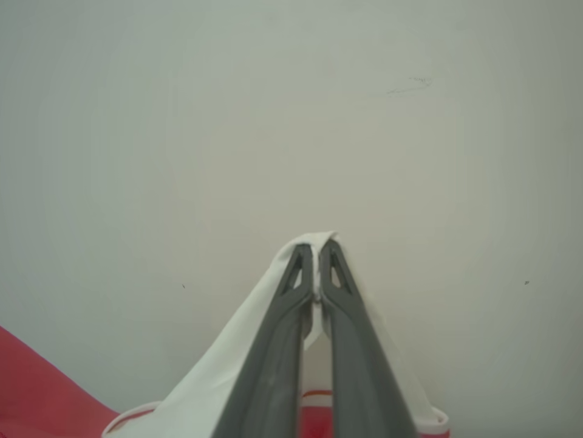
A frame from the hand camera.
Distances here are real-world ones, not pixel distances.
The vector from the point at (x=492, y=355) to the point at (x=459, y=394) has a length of 9.3 cm.
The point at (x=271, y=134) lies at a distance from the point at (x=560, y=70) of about 35.5 cm.
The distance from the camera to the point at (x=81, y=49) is 48.8 cm.
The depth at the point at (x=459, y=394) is 45.0 cm.
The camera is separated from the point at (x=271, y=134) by 43.4 cm.
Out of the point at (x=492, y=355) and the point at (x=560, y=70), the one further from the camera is the point at (x=492, y=355).
